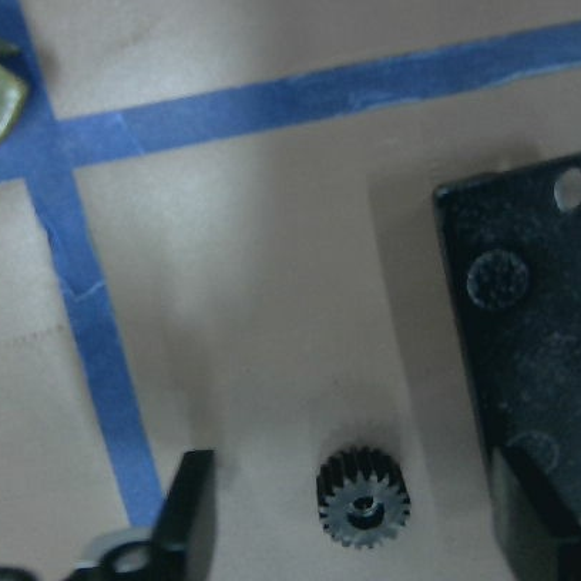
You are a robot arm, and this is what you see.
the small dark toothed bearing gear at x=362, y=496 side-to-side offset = right by 2 mm
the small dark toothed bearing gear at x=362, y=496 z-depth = 153 mm
